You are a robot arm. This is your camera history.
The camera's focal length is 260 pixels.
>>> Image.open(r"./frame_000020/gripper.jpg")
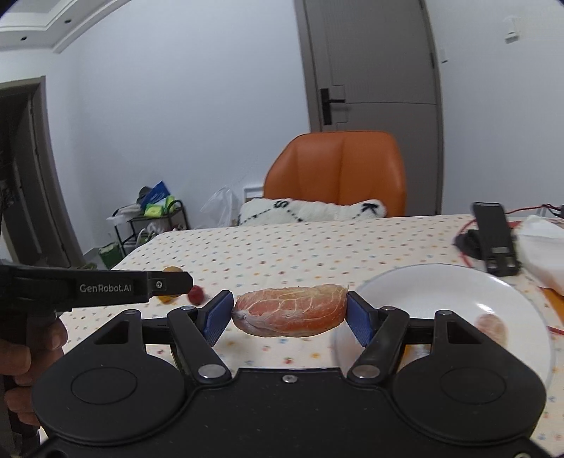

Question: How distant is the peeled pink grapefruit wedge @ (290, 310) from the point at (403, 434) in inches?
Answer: 4 inches

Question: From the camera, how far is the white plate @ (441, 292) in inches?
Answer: 10 inches

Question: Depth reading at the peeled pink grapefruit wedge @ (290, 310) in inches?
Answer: 5 inches

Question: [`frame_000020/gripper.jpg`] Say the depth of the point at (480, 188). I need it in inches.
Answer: 42 inches

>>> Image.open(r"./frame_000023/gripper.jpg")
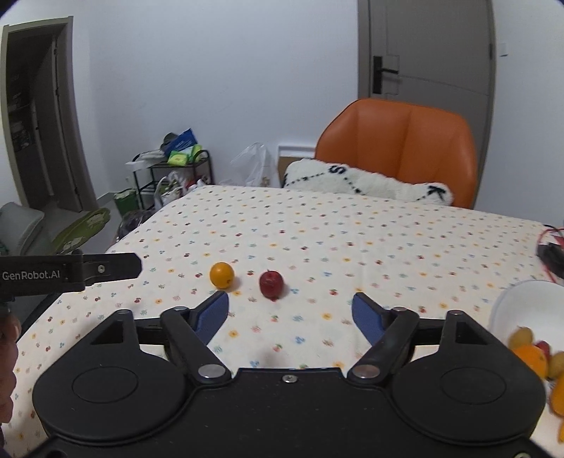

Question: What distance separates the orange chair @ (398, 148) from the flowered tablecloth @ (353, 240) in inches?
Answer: 20 inches

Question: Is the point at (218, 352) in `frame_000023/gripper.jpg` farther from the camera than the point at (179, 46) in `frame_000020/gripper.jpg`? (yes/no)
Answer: no

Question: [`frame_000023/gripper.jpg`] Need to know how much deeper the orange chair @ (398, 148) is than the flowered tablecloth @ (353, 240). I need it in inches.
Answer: 15 inches

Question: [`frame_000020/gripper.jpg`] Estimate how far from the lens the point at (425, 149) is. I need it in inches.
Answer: 59 inches

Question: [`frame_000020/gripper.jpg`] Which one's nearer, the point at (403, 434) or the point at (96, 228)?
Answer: the point at (403, 434)

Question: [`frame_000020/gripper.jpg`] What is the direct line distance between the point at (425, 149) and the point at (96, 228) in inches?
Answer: 118 inches

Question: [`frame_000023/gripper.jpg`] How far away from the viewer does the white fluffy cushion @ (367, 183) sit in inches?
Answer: 26 inches

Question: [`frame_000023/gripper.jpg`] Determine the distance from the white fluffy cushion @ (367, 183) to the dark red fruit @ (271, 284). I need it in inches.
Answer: 20 inches

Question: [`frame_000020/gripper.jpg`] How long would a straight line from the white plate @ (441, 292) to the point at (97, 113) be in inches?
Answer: 103 inches

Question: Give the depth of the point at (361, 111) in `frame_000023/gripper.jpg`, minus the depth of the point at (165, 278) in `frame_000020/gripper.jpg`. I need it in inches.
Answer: 22 inches

